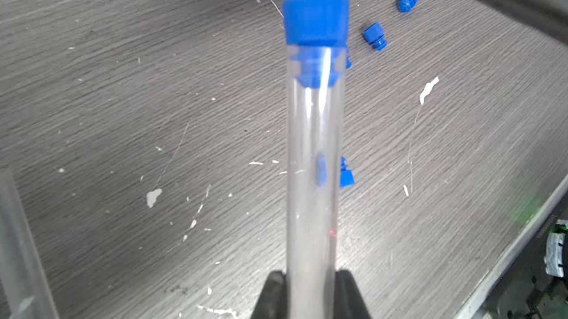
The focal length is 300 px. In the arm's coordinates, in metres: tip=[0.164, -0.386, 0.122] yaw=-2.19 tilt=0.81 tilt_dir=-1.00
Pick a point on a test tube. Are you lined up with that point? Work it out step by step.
Test tube: pixel (4, 225)
Spot straight below the gripper: (239, 250)
Gap right in the image ~ -0.123 m
Gap up in the image ~ 0.017 m
Image right, in the arm's axes = (cos(yaw), sin(yaw)) = (cos(-2.19), sin(-2.19)) = (-0.580, -0.814)
Image up, in the arm's axes = (-sin(yaw), cos(yaw)) = (0.814, -0.580)
Move = gap right * image right + gap up * image up = -0.123 * (-0.580, -0.814) + 0.017 * (0.814, -0.580) = (0.085, 0.090) m
Goal = tip + move = (0.164, -0.386) + (0.085, 0.090) = (0.249, -0.296) m
Length of the move = sqrt(0.085**2 + 0.090**2) = 0.124 m
Lined up (within 0.02 m)? 0.124 >= 0.02, so no
